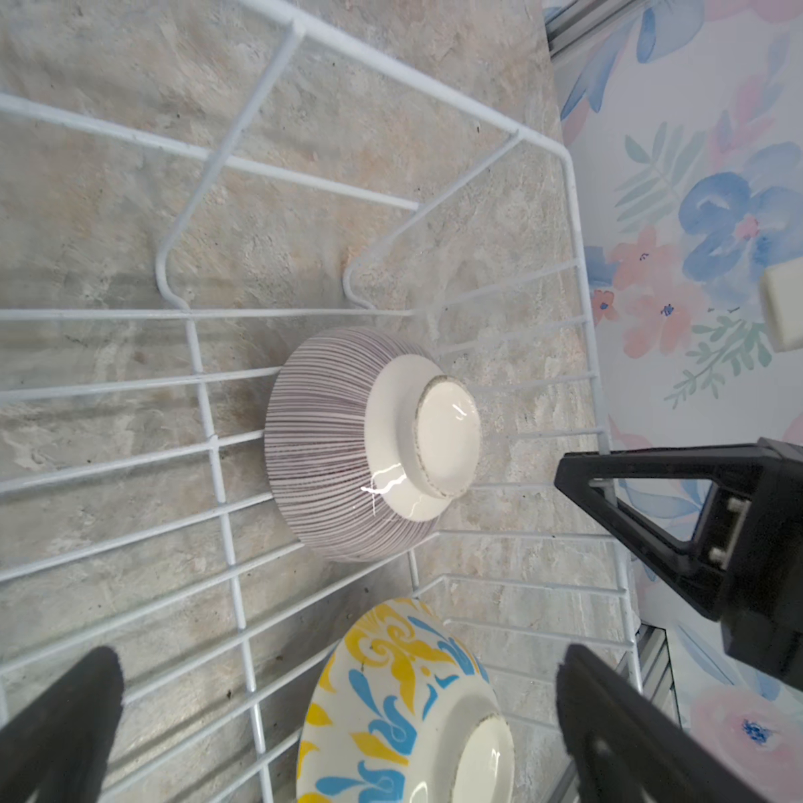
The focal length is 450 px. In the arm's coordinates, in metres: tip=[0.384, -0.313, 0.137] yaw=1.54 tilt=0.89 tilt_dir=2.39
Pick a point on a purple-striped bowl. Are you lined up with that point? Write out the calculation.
Purple-striped bowl: at (356, 451)
Where the gripper would land if lowered vertically: (150, 581)
Gap right in the picture ≈ 0.057 m
Gap up in the picture ≈ 0.049 m
Picture right, in the arm's axes = (cos(yaw), sin(yaw)) = (cos(1.54), sin(1.54)) = (0.031, 1.000)
Picture up, in the arm's axes = (-sin(yaw), cos(yaw)) = (-1.000, 0.031)
Move = gap right × picture right + gap up × picture up = 0.057 × (0.031, 1.000) + 0.049 × (-1.000, 0.031) = (-0.047, 0.059) m
New position = tip + move = (0.384, -0.313) + (-0.047, 0.059) = (0.337, -0.254) m
Length of the move = √((-0.047)² + 0.059²) = 0.075 m
Lined up (within 0.02 m)? 0.075 ≥ 0.02, so no
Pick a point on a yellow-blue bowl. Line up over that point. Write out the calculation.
Yellow-blue bowl: at (397, 702)
Where the gripper would land if lowered vertically: (150, 581)
Gap right in the picture ≈ 0.083 m
Gap up in the picture ≈ -0.046 m
Picture right, in the arm's axes = (cos(yaw), sin(yaw)) = (cos(1.54), sin(1.54)) = (0.031, 1.000)
Picture up, in the arm's axes = (-sin(yaw), cos(yaw)) = (-1.000, 0.031)
Move = gap right × picture right + gap up × picture up = 0.083 × (0.031, 1.000) + (-0.046) × (-1.000, 0.031) = (0.049, 0.082) m
New position = tip + move = (0.384, -0.313) + (0.049, 0.082) = (0.433, -0.231) m
Length of the move = √(0.049² + 0.082²) = 0.096 m
Lined up to begin with (within 0.02 m)? 0.096 ≥ 0.02, so no
